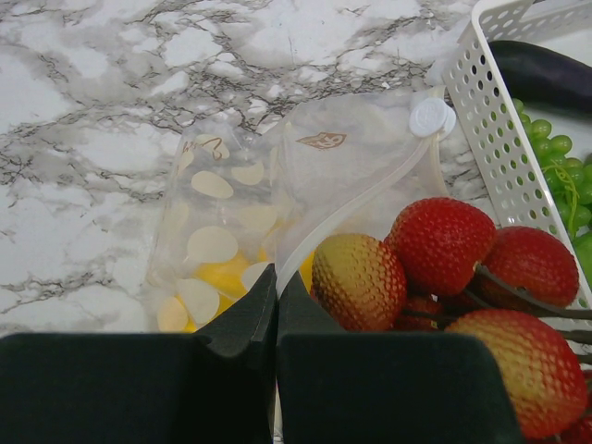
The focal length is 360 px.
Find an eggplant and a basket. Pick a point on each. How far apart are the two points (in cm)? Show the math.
Eggplant: pixel (541, 76), depth ≈ 32.1 cm
Basket: pixel (551, 23), depth ≈ 34.4 cm
Offset across the image ≈ 6.5 cm
Depth offset = 34.4 - 32.1 = 2.3 cm
Distance = √(offset across the image² + depth offset²) = √(6.5² + 2.3²) = 6.9 cm
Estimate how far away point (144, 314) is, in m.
0.331
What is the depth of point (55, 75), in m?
0.358
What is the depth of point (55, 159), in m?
0.347
